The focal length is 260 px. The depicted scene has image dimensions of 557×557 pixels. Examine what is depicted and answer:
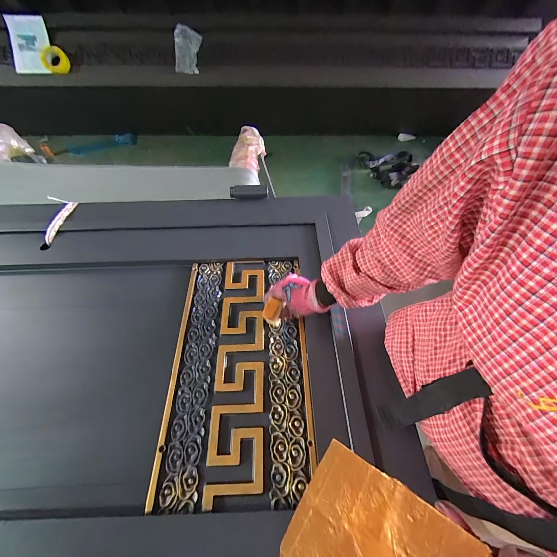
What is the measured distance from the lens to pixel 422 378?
0.393m

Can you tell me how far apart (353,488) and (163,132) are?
2443 millimetres

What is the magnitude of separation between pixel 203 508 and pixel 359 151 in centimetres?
225.8

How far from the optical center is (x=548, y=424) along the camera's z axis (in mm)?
190

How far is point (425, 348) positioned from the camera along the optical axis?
1.301ft

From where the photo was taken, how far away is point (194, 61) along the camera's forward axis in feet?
4.881

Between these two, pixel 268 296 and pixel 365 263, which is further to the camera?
pixel 268 296

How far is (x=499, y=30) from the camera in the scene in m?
1.557

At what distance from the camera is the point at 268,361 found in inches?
20.82

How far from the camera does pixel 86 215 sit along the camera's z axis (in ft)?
2.379

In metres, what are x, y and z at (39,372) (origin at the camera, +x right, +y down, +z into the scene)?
(-0.509, 0.200, 0.554)

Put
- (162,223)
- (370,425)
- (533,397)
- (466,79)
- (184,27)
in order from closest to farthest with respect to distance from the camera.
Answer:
1. (533,397)
2. (370,425)
3. (162,223)
4. (184,27)
5. (466,79)

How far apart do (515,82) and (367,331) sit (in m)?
0.465

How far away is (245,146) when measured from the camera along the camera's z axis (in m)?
1.009

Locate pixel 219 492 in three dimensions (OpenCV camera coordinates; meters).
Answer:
(-0.092, 0.334, 0.407)

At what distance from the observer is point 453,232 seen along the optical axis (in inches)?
9.20

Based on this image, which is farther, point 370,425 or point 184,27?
point 184,27

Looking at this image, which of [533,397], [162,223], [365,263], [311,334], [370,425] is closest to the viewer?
[533,397]

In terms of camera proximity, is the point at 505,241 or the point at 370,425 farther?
the point at 370,425

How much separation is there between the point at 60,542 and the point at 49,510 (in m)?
0.061

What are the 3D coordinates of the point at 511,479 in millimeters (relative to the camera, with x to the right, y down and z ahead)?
(232, 200, 260)

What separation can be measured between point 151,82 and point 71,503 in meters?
1.906

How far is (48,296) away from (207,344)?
44.2cm
